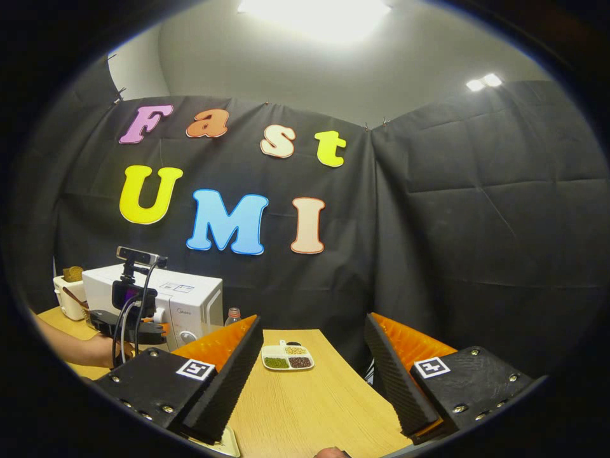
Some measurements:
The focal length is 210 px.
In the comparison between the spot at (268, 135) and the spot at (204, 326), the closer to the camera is the spot at (204, 326).
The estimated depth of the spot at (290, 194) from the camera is 95 centimeters.
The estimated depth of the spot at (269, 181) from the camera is 93 centimeters.
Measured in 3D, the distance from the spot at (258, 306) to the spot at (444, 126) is 121 centimeters.
